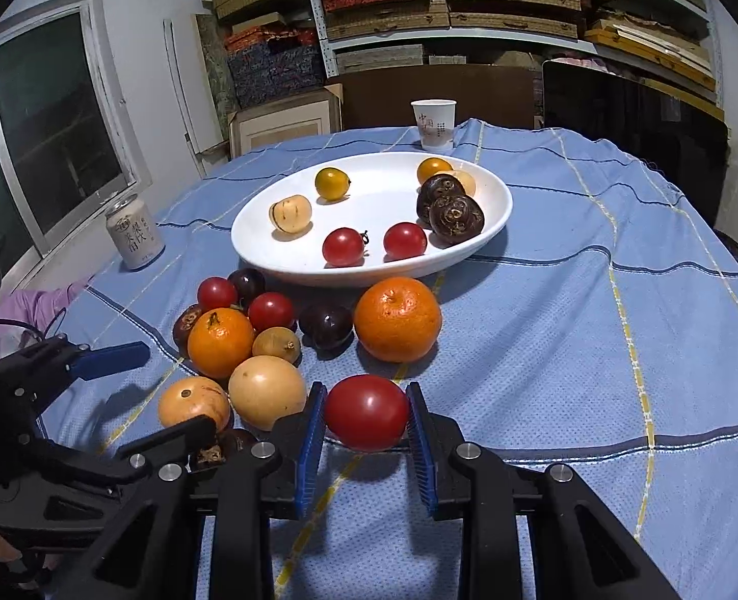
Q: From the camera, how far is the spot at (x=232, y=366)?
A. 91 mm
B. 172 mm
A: B
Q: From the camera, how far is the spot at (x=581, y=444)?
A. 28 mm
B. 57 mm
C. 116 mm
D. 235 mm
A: C
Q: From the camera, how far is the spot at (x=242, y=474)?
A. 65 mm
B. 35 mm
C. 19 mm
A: A
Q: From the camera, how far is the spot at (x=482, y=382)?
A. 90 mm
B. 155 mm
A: B
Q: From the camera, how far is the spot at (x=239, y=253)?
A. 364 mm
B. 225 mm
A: B
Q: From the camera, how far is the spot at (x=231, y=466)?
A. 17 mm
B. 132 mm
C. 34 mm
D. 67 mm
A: D
